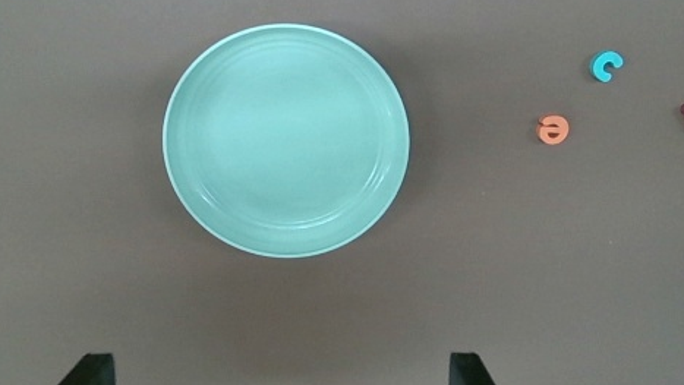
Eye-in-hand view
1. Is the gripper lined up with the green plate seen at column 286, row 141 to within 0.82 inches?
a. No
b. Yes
a. No
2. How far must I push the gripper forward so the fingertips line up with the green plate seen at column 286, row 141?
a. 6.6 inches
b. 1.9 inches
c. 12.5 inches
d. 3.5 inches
c. 12.5 inches
